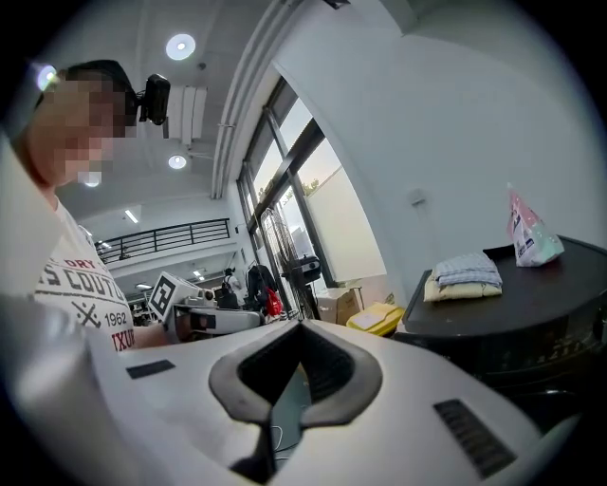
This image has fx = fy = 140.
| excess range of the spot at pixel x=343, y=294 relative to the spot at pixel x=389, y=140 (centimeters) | 54 |
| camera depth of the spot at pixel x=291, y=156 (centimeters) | 188 |
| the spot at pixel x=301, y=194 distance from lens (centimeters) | 200 |
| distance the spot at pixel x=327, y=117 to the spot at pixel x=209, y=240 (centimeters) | 427 |
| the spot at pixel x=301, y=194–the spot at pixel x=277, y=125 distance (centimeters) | 156 |
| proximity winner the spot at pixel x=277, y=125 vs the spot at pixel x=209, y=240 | spot at pixel x=277, y=125 |
